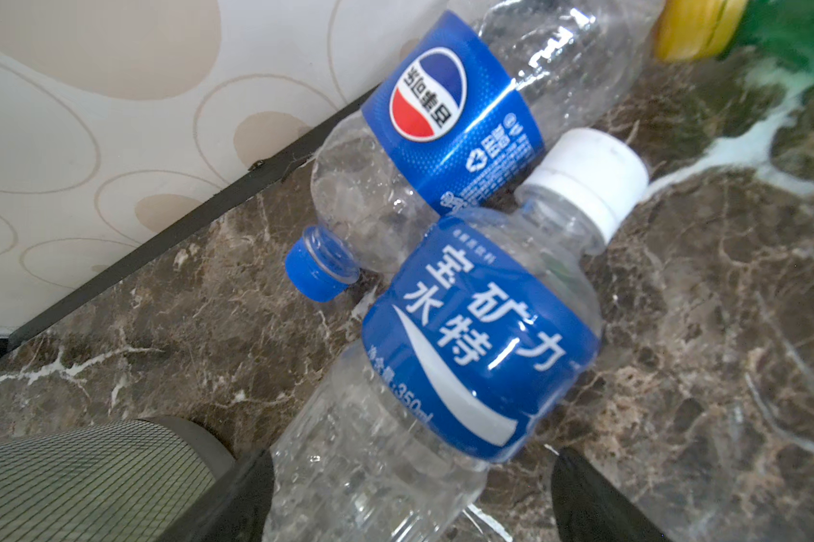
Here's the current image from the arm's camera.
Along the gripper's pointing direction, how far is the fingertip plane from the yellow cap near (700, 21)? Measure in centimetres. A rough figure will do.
Around 5 centimetres forward.

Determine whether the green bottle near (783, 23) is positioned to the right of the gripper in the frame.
Yes.

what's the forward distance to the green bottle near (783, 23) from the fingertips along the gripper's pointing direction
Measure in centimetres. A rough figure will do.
Close to 5 centimetres.

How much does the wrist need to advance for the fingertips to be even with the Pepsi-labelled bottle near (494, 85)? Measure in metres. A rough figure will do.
Looks like 0.05 metres.

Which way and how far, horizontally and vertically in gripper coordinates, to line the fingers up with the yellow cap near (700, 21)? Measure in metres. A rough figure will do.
Aligning the claw with the yellow cap near (700, 21) in the gripper's own frame takes 0.08 metres to the right and 0.11 metres up.

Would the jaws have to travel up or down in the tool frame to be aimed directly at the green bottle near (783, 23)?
In the gripper's own frame, the vertical direction toward the green bottle near (783, 23) is up.

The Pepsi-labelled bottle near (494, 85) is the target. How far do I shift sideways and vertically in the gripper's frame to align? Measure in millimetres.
Go 26 millimetres to the right and 94 millimetres up.

